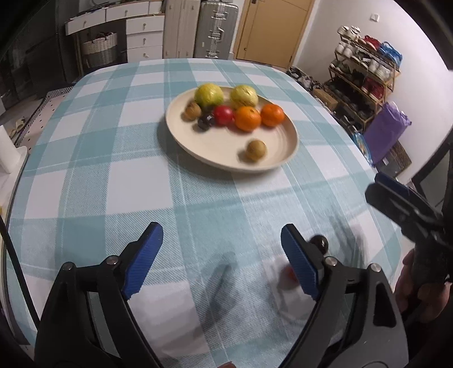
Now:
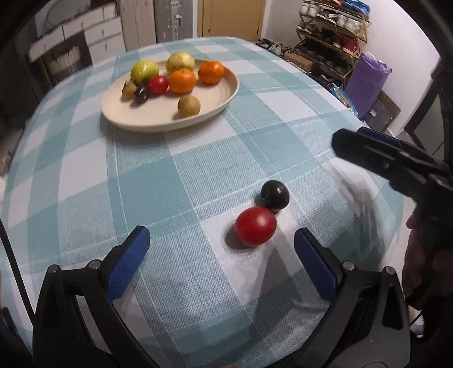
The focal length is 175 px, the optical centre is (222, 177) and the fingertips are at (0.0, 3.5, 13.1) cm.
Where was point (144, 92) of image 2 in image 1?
[211, 120]
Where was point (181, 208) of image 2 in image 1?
[248, 248]
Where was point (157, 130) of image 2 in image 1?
[226, 169]
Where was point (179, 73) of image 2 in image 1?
[248, 111]
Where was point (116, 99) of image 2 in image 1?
[178, 117]
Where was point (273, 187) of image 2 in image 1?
[320, 241]
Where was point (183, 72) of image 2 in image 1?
[251, 111]
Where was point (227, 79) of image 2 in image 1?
[285, 126]
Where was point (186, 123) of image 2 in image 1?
[255, 170]
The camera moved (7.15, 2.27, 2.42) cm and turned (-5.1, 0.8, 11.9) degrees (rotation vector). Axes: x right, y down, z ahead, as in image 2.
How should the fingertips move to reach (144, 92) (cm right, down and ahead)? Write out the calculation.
Match in image 1: (211, 120)
Lens distortion: too large to triangulate
Estimated depth ≈ 20.5 cm
Right of the camera ≈ -10.7 cm
Down from the camera ≈ -11.8 cm
From the fingertips = (right, down, depth) - fingertips = (-10.7, -11.8, 20.5) - (0.0, 3.5, 13.1) = (-10.7, -15.3, 7.4) cm
Would closing now pinch that exact spot? no
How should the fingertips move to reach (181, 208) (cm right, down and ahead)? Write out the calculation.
Match in image 1: (248, 248)
Lens distortion: small
With the camera's turn undone = (248, 248) rotated by (5.1, -0.8, -11.9) degrees = (257, 224)
Shift in x = 257 - 181 = 76 px
Pixels from centre = 257 - 222 = 35 px
Depth = (focal length × move right - pixels from centre × move ahead) / shift = (175 × 7.15 - 35 × 2.42) / 76 = (1251.25 - 84.7) / 76 = 1166.55 / 76 = 15.3 cm
Right of the camera = (x - centre x) × depth / focal length = (181 - 222) × 15.3 / 175 = -3.6 cm
Down from the camera = (y - centre y) × depth / focal length = (208 - 177) × 15.3 / 175 = 2.7 cm
From the fingertips = (right, down, depth) - fingertips = (-3.6, 2.7, 15.3) - (0.0, 3.5, 13.1) = (-3.6, -0.8, 2.2) cm
Would closing now pinch that exact spot? no
